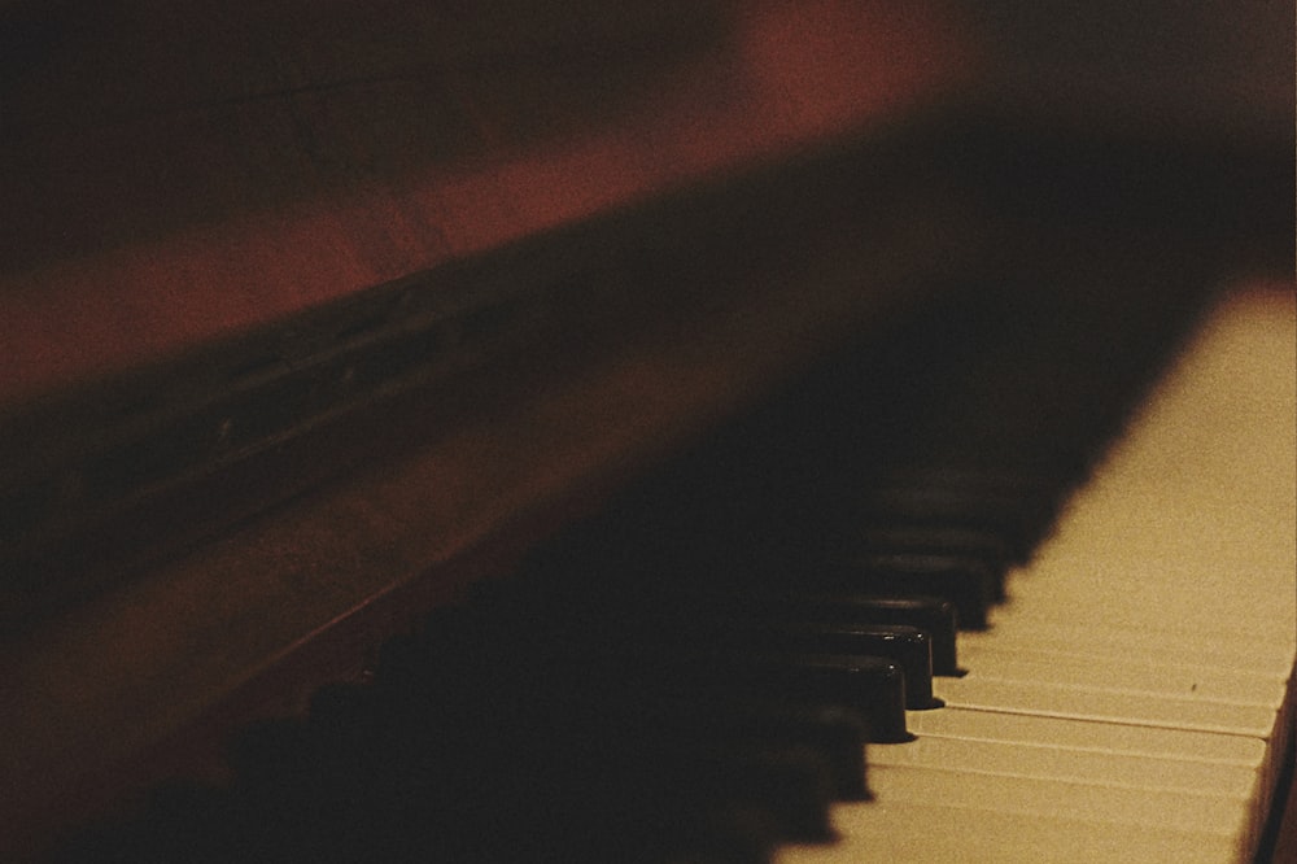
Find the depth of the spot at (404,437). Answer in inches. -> 13.4 inches
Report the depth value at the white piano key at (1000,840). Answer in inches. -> 11.2 inches
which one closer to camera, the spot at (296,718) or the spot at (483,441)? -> the spot at (296,718)
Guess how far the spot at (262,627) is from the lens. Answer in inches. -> 12.1 inches
